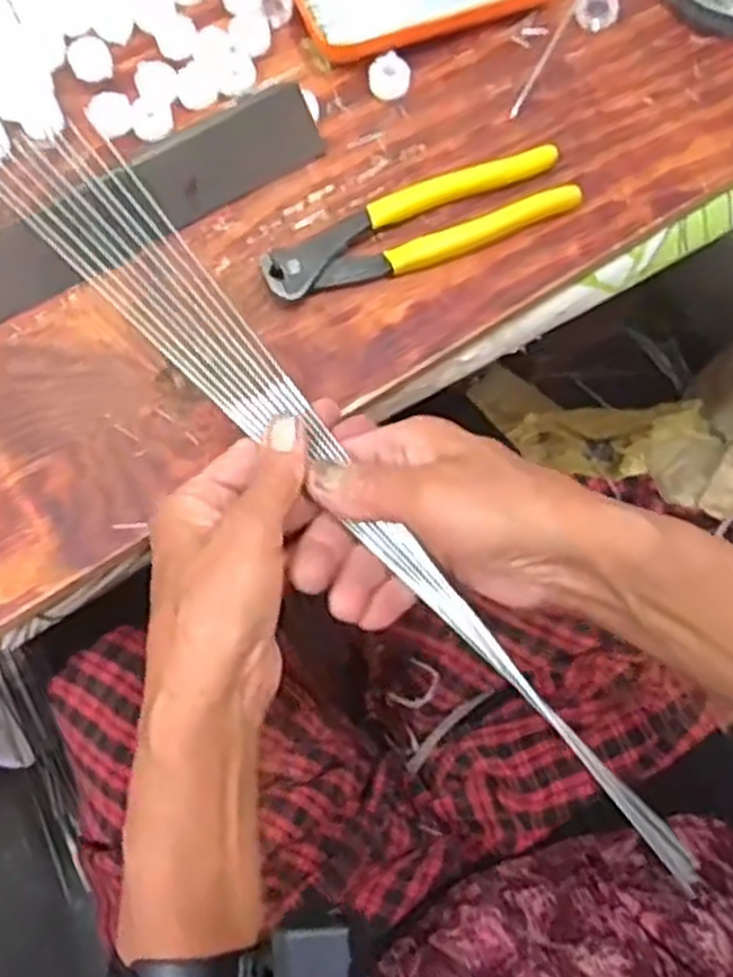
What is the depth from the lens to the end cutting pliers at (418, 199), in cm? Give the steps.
Edges: (271, 292), (559, 148)
Real size across the view ≈ 16.5 cm
Size in the image = √((559 - 271)² + (292 - 148)²) = 322 px
Focal length ≈ 880 px
Distance from the camera = focal length × real size / size in the image = 880 × 16.5 / 322 = 45.1 cm
